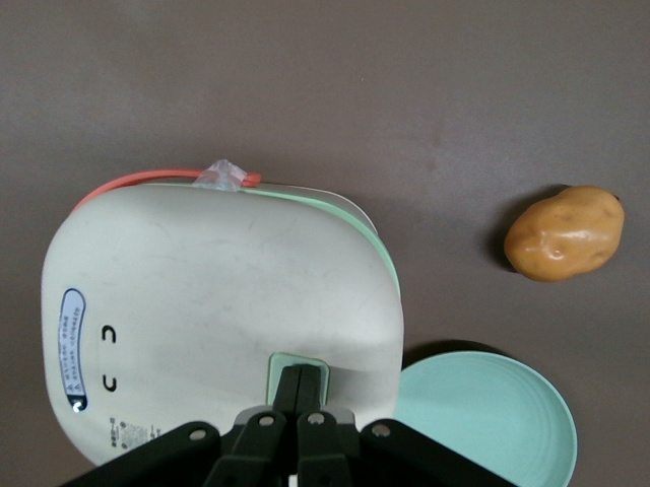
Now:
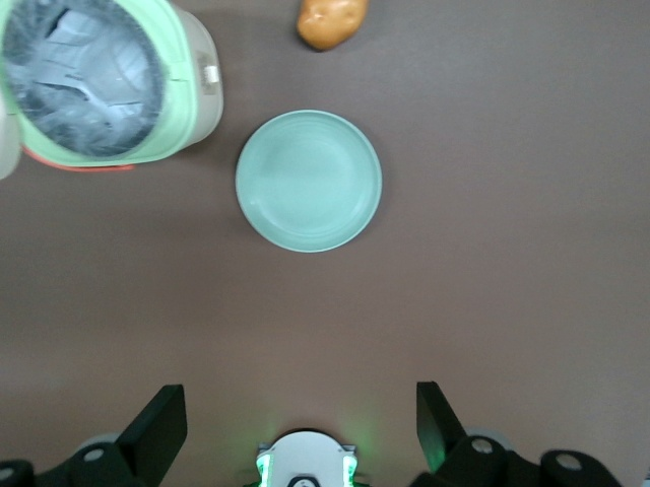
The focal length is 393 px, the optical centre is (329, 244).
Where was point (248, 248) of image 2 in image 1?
out of view
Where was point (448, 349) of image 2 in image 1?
out of view
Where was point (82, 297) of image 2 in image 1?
out of view
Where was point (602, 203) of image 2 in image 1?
out of view
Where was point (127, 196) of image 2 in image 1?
hidden
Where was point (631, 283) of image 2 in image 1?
out of view
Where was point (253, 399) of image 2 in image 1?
out of view
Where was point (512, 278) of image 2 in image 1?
out of view
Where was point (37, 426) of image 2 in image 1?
out of view
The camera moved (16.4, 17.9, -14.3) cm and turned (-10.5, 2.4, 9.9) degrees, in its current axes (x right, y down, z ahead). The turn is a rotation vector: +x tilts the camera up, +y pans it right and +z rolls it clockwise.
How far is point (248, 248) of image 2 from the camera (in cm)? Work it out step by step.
Same point in image 1: out of view, so can't triangulate
Depth ~ 59.5 cm
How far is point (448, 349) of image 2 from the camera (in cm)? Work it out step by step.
Same point in image 1: out of view, so can't triangulate
Depth ~ 66.3 cm
